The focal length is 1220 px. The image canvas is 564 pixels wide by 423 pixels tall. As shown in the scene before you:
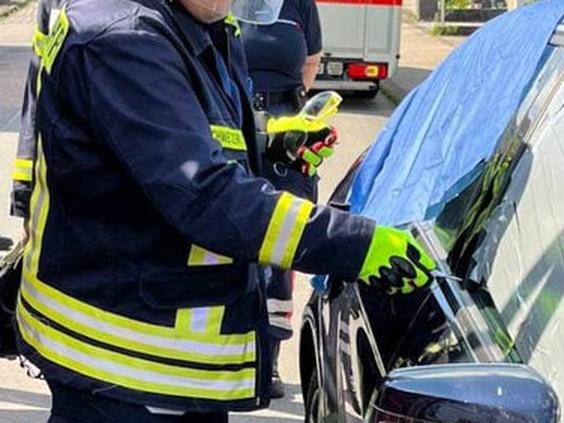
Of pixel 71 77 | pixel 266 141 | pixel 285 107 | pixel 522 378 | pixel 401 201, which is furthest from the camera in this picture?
pixel 285 107

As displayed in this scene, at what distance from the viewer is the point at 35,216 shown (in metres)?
2.29

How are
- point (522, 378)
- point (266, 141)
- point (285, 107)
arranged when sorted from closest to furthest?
point (522, 378) → point (266, 141) → point (285, 107)

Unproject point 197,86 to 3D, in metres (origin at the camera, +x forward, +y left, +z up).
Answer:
(2.17, 0.15, 0.22)

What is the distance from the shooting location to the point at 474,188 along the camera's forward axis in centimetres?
265

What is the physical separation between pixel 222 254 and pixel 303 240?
14 cm

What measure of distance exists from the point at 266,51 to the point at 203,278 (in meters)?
2.24

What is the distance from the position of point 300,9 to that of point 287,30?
61 centimetres

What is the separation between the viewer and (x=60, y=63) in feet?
6.94

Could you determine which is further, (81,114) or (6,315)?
(6,315)

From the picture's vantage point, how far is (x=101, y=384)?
2.16 metres

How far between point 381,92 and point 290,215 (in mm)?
12524

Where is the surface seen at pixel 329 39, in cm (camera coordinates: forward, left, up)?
(1281, -49, 180)

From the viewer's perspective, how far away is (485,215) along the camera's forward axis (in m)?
2.50

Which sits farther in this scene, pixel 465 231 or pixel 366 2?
pixel 366 2

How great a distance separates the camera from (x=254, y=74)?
4397mm

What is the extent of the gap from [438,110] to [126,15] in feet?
4.48

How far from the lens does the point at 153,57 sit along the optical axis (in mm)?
2032

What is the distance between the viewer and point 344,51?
42.0ft

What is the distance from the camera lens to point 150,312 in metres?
2.17

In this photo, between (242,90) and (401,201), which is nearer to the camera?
(242,90)

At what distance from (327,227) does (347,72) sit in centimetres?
1092

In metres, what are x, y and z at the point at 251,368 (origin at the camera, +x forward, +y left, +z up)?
(2.31, 0.06, -0.30)
